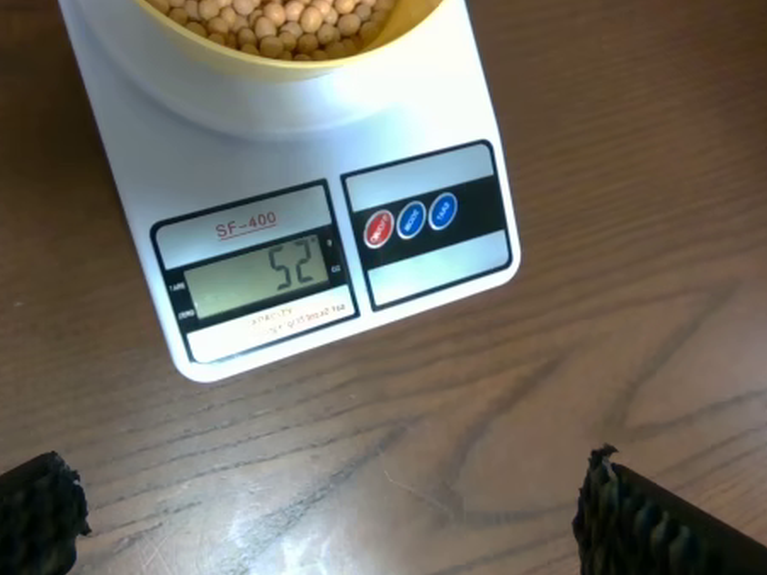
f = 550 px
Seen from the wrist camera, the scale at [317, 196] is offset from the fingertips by 0.6 cm to the left.
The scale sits 21.0 cm from the camera.
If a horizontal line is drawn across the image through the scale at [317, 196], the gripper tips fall below it.
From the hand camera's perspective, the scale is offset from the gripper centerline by 1.5 cm up.
